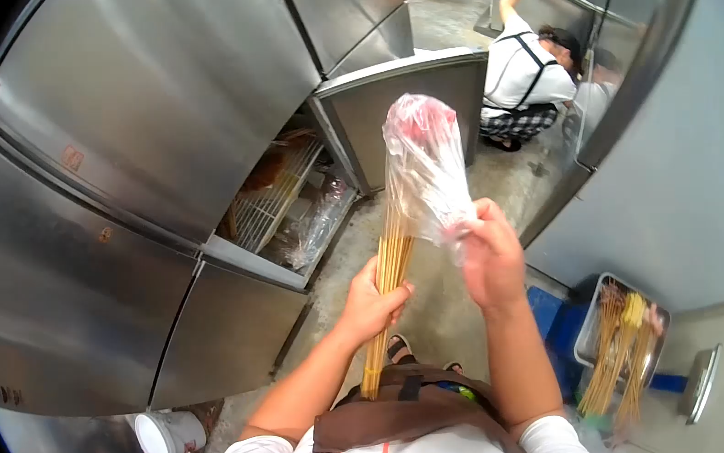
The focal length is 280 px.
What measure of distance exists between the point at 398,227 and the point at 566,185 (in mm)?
529

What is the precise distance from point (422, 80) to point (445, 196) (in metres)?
0.71

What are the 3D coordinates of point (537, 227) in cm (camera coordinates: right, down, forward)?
(57.8, -0.2, 81.3)

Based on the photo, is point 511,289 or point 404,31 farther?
point 404,31

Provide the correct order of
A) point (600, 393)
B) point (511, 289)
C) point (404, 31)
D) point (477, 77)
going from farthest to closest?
1. point (404, 31)
2. point (477, 77)
3. point (600, 393)
4. point (511, 289)

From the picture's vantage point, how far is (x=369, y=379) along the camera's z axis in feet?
1.20

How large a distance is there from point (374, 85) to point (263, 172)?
568 mm

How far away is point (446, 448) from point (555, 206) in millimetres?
718

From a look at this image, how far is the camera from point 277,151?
1117 millimetres

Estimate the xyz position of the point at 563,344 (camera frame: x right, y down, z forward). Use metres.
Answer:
(0.907, 0.534, 0.966)

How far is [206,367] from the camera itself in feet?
2.94

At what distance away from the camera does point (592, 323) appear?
62.6 centimetres

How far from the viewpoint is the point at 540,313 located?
1037 millimetres

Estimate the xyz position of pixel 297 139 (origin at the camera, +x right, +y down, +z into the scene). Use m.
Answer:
(-0.267, -0.357, 1.104)

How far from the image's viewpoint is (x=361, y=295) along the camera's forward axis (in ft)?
1.12

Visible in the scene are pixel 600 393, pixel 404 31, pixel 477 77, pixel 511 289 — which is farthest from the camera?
pixel 404 31

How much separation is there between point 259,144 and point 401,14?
2.686 feet

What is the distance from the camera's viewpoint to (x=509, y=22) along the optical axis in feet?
3.29

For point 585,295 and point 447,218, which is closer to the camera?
point 447,218

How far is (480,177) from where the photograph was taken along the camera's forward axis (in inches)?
58.29

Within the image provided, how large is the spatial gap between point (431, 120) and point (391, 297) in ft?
0.69

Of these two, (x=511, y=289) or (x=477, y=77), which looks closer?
(x=511, y=289)

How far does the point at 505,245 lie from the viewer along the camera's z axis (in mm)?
240
